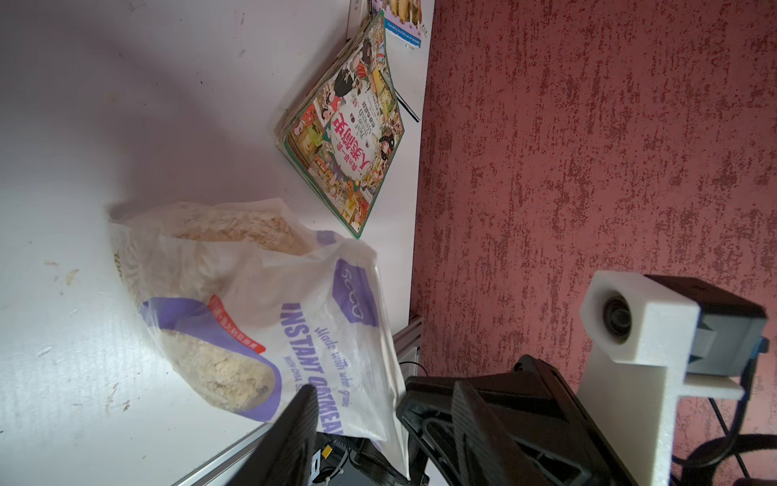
Straight-line distance, gripper fingertips to the picture book at (341, 134)?
Answer: 12.9in
